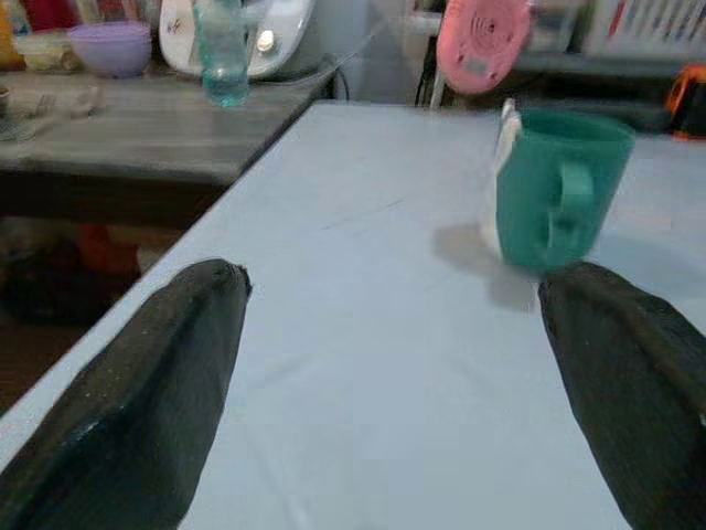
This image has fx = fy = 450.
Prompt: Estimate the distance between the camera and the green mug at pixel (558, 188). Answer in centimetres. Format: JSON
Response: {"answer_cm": 25.7}

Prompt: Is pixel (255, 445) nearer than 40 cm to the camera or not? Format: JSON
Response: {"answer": true}

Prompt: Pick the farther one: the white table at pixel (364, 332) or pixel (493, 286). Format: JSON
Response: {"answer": "pixel (493, 286)"}

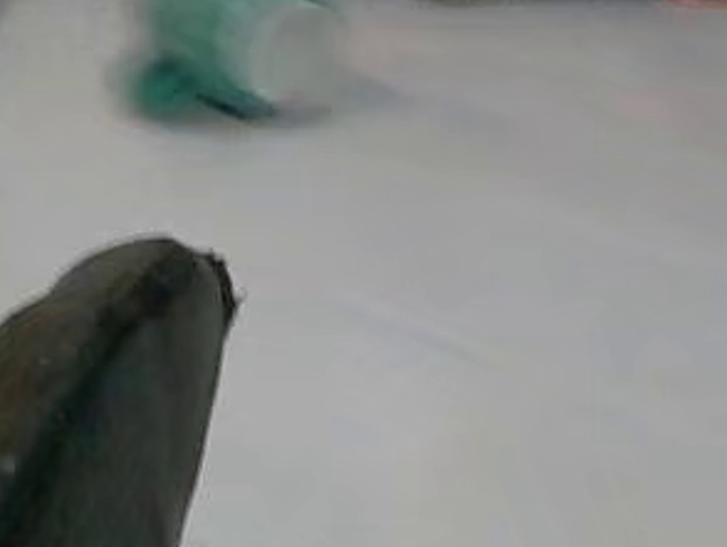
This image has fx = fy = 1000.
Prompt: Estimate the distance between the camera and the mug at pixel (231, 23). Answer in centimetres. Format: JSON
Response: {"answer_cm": 48.9}

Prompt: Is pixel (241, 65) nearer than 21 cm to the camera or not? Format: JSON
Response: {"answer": false}

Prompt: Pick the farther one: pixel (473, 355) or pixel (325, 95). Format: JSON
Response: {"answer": "pixel (325, 95)"}

